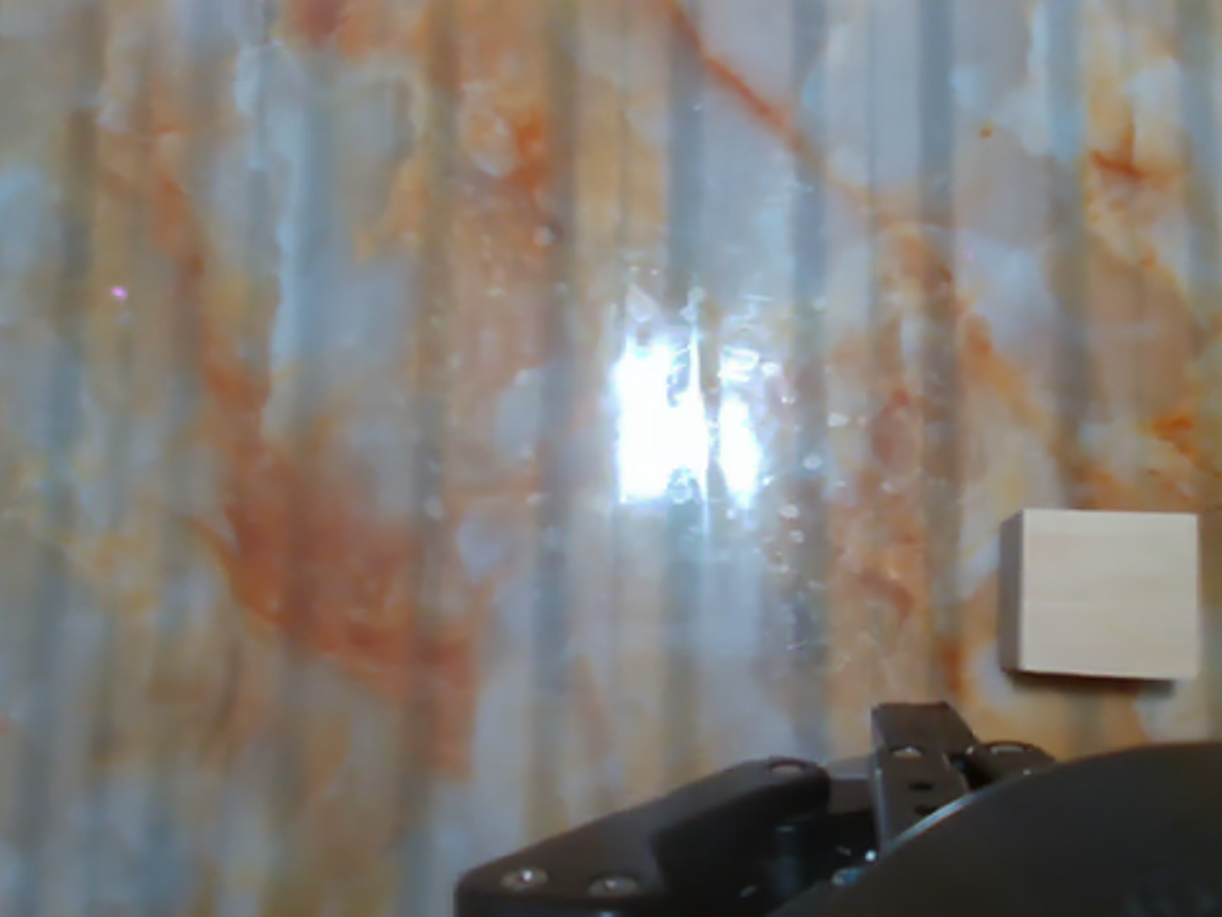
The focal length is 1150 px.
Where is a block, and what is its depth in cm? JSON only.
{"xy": [1101, 569], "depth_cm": 34.4}
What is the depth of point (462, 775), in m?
0.397
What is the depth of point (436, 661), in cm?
40.2
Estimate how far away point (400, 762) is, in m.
0.399
